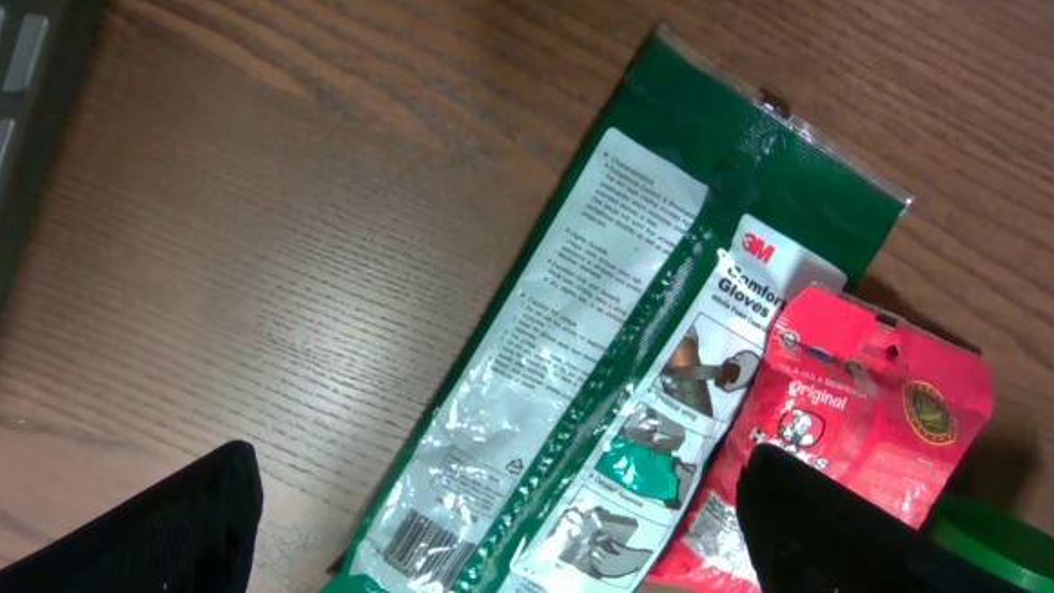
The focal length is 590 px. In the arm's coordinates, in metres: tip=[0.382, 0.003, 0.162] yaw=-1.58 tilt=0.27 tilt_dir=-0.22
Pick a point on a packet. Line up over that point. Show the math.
Packet: at (712, 213)
Going straight down, the gripper lands at: (471, 269)
Gap right in the picture ≈ 0.102 m
Gap up in the picture ≈ 0.028 m
Picture right, in the arm's axes = (cos(yaw), sin(yaw)) = (cos(-1.58), sin(-1.58)) = (-0.009, -1.000)
Picture up, in the arm's axes = (-sin(yaw), cos(yaw)) = (1.000, -0.009)
Move = gap right × picture right + gap up × picture up = 0.102 × (-0.009, -1.000) + 0.028 × (1.000, -0.009) = (0.027, -0.102) m
Target = tip + move = (0.382, 0.003) + (0.027, -0.102) = (0.409, -0.099) m
Distance to move = √(0.027² + (-0.102)²) = 0.106 m
Lined up to begin with (within 0.02 m)? 0.106 ≥ 0.02, so no
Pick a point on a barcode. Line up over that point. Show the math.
Barcode: at (425, 554)
Going straight down, the gripper lands at: (471, 269)
Gap right in the picture ≈ -0.021 m
Gap up in the picture ≈ -0.136 m
Picture right, in the arm's axes = (cos(yaw), sin(yaw)) = (cos(-1.58), sin(-1.58)) = (-0.009, -1.000)
Picture up, in the arm's axes = (-sin(yaw), cos(yaw)) = (1.000, -0.009)
Move = gap right × picture right + gap up × picture up = -0.021 × (-0.009, -1.000) + (-0.136) × (1.000, -0.009) = (-0.136, 0.022) m
Target = tip + move = (0.382, 0.003) + (-0.136, 0.022) = (0.246, 0.025) m
Distance to move = √((-0.136)² + 0.022²) = 0.138 m
Lined up to begin with (within 0.02 m)? 0.138 ≥ 0.02, so no
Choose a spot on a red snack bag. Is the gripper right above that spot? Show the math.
Red snack bag: at (868, 399)
Going straight down, the gripper lands at: (471, 269)
Gap right in the picture ≈ 0.168 m
Gap up in the picture ≈ -0.049 m
Picture right, in the arm's axes = (cos(yaw), sin(yaw)) = (cos(-1.58), sin(-1.58)) = (-0.009, -1.000)
Picture up, in the arm's axes = (-sin(yaw), cos(yaw)) = (1.000, -0.009)
Move = gap right × picture right + gap up × picture up = 0.168 × (-0.009, -1.000) + (-0.049) × (1.000, -0.009) = (-0.051, -0.168) m
Target = tip + move = (0.382, 0.003) + (-0.051, -0.168) = (0.331, -0.165) m
Distance to move = √((-0.051)² + (-0.168)²) = 0.176 m
Lined up (within 0.02 m)? 0.176 ≥ 0.02, so no
